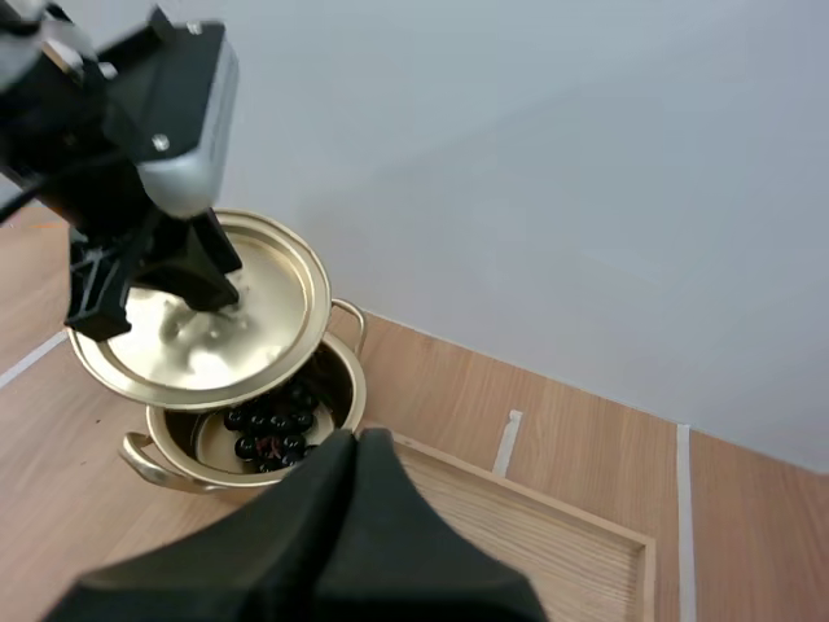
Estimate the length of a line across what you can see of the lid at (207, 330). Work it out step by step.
Actual size ≈ 16.1 cm
Endpoints: (126, 395), (309, 249)
Size in pixels = sqrt((309 - 126)^2 + (395 - 249)^2) = 234 px
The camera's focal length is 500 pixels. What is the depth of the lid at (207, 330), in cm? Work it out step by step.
Depth = focal length * actual size / size in pixels = 500 * 16.1 / 234 = 34.4 cm
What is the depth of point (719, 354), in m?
0.439
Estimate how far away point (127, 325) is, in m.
0.240
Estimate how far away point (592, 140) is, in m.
0.365
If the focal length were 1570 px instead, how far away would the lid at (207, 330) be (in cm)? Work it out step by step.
Depth = focal length * actual size / size in pixels = 1570 * 16.1 / 234 = 108.0 cm
